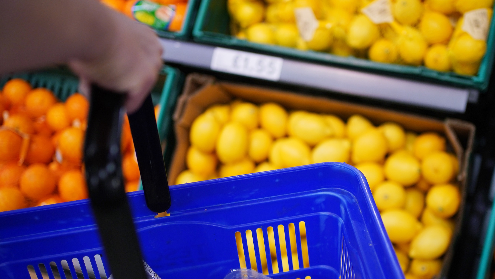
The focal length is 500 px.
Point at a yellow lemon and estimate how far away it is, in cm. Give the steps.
Position in the image: (400, 225)
Opposite edges: (381, 213), (416, 234)
Size in the image = √((416 - 381)² + (234 - 213)²) = 41 px
Physical size ≈ 7.1 cm
Distance from the camera = focal length × physical size / size in the image = 500 × 7.1 / 41 = 86.6 cm
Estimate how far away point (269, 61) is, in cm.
92.7
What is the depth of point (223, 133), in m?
0.964
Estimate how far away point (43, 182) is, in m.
0.917
